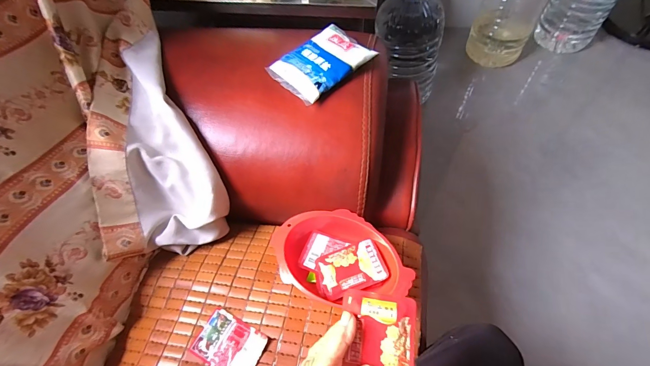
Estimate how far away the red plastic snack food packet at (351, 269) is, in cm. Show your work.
Opposite edges: (316, 283), (382, 258)
Real size ≈ 11.2 cm
Size in pixels = √((382 - 316)² + (283 - 258)²) = 71 px
Focal length ≈ 320 px
Depth = focal length · real size / size in pixels = 320 · 11.2 / 71 = 50.5 cm
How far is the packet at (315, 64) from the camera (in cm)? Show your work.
Opposite edges: (265, 69), (378, 52)
Real size ≈ 19.8 cm
Size in pixels = √((378 - 265)² + (69 - 52)²) = 114 px
Depth = focal length · real size / size in pixels = 320 · 19.8 / 114 = 55.6 cm
